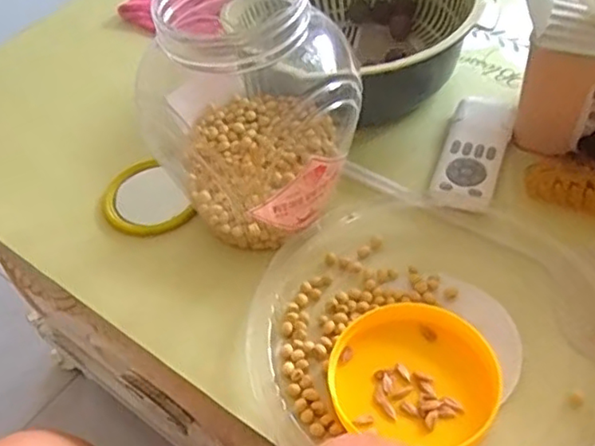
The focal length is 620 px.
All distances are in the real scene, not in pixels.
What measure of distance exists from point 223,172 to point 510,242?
218 millimetres

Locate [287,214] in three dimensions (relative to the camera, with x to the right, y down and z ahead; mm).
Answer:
(-7, -6, 427)

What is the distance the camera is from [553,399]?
14.78 inches

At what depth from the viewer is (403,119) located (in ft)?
1.84

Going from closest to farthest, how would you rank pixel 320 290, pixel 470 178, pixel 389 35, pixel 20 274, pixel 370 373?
pixel 370 373 → pixel 320 290 → pixel 470 178 → pixel 20 274 → pixel 389 35

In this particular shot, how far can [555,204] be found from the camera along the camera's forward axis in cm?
47.2

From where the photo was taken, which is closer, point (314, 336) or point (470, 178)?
point (314, 336)

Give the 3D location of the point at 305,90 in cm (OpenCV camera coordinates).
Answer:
(0.6, -10.4, 48.7)

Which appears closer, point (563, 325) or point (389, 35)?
point (563, 325)

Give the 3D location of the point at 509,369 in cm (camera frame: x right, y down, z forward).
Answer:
(13.2, 9.2, 39.0)

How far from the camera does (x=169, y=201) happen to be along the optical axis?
0.55 meters

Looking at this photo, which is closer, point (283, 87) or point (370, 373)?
point (370, 373)

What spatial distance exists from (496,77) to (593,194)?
18.2 centimetres

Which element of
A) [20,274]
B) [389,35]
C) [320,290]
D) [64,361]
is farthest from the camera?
[64,361]

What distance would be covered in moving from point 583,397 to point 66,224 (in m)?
0.40

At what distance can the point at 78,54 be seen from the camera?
0.60m

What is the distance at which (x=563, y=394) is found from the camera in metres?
0.38

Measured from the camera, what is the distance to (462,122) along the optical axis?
0.53 metres

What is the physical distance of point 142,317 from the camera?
446 mm

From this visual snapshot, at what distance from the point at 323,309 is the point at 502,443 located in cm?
13.8

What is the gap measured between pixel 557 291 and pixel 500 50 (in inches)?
11.75

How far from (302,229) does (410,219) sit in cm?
8.0

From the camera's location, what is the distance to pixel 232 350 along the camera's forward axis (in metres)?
0.41
